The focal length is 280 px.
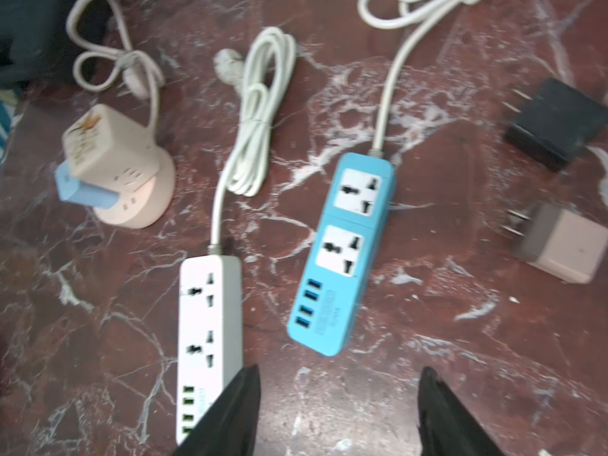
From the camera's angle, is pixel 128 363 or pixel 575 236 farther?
pixel 128 363

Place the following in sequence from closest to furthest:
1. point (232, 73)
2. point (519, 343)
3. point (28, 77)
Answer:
1. point (519, 343)
2. point (232, 73)
3. point (28, 77)

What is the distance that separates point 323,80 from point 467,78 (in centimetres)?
14.5

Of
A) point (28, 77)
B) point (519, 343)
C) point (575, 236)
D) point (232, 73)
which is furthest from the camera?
point (28, 77)

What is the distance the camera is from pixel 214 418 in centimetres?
7.5

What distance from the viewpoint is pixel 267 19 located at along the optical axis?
347 mm

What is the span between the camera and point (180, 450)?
0.217 ft

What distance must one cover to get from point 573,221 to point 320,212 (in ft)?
0.660

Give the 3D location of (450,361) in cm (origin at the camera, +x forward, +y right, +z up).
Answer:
(21.6, 11.9, -10.1)

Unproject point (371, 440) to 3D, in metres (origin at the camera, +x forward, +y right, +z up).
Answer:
(0.231, 0.058, -0.165)

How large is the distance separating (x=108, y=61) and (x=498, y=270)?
58.0 centimetres

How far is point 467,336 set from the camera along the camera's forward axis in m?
0.214

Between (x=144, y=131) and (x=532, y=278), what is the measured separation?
0.403 m

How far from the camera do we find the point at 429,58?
26.0 centimetres

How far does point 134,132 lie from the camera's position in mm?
313

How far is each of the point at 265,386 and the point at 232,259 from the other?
12.0cm

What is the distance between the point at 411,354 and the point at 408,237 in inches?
3.67

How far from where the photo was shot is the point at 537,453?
186mm

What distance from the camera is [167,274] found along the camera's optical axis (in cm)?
34.4

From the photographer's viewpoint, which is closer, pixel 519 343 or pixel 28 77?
pixel 519 343

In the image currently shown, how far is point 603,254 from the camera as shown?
18.6cm

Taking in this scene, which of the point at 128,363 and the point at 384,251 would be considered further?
the point at 128,363

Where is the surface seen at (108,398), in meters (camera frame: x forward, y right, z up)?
(0.348, -0.220, -0.181)
